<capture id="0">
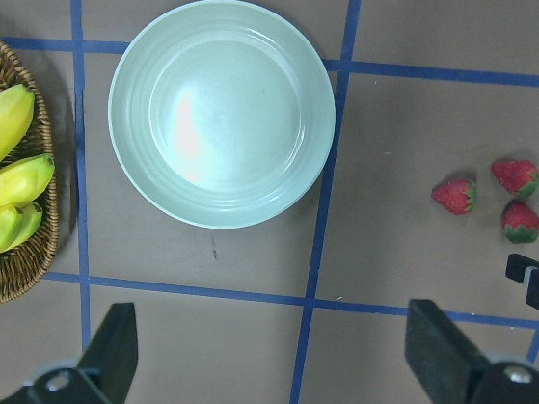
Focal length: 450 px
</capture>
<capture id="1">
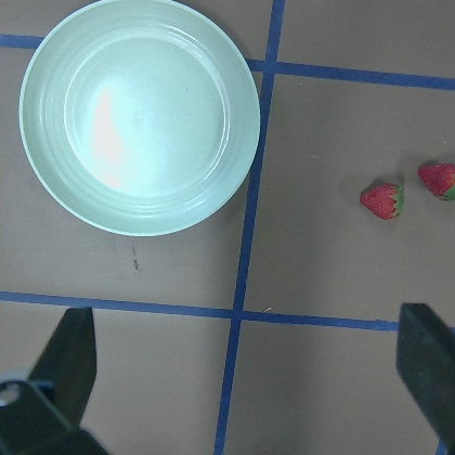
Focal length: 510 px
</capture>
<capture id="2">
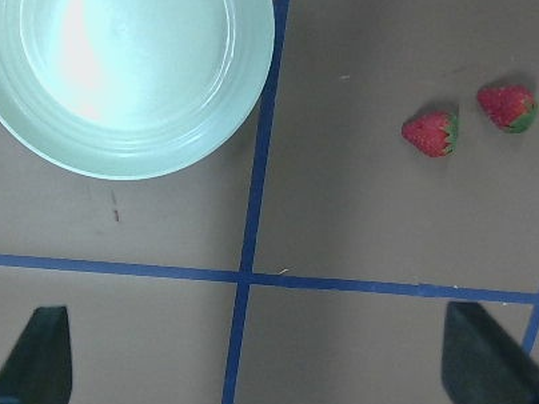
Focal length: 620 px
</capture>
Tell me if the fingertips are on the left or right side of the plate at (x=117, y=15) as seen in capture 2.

Right

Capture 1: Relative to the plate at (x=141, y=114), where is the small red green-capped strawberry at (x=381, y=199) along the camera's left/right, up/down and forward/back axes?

20.8cm right, 7.4cm down, 0.4cm forward

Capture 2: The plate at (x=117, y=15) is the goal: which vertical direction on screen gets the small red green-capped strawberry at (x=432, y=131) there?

Up

